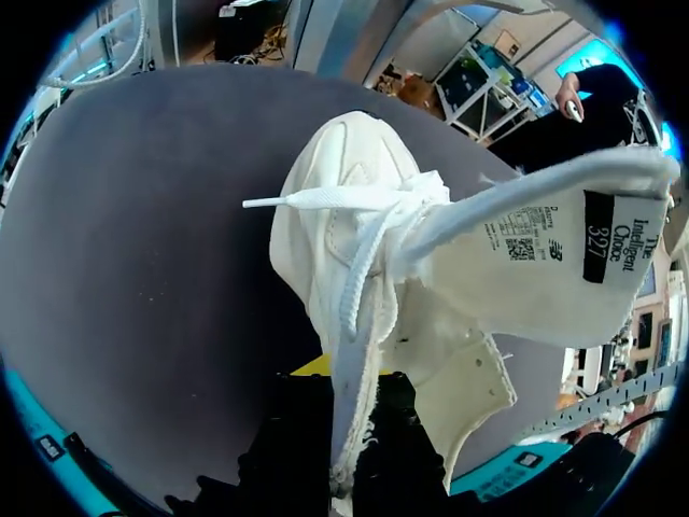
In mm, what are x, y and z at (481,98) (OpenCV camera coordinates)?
(1103, -1309, 1188)

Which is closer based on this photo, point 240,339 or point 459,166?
point 240,339

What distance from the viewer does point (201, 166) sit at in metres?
0.201

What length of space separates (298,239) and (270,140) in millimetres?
185

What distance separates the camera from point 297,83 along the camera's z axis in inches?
10.50

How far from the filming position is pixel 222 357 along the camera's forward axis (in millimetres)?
173

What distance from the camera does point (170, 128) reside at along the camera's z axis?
0.194 meters

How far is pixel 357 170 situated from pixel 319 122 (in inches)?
8.43

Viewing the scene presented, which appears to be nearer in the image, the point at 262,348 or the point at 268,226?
the point at 262,348

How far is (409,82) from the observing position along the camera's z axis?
4.631ft

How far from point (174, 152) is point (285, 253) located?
218 mm

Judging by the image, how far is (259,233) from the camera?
0.208 metres

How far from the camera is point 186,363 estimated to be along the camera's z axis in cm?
16.0

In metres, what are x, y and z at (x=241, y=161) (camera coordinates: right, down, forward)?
(-0.112, -0.114, 0.217)

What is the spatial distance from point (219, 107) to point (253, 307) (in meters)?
0.268

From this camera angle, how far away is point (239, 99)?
232mm

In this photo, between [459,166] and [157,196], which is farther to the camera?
[459,166]
